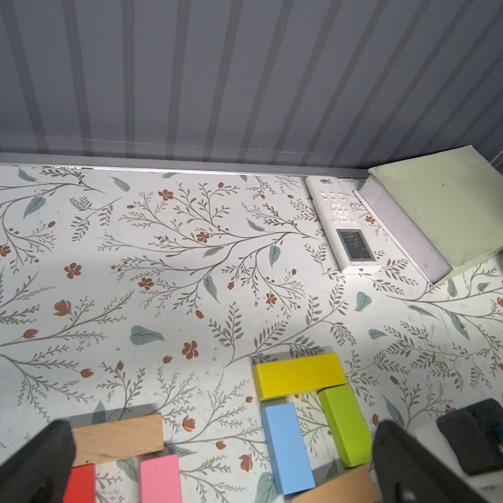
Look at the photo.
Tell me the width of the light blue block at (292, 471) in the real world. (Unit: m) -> around 0.03 m
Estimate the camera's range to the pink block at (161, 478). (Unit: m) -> around 0.23 m
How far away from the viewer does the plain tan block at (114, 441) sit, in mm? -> around 239 mm
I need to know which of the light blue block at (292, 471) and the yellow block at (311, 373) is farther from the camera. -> the yellow block
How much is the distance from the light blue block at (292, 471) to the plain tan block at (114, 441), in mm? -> around 143 mm
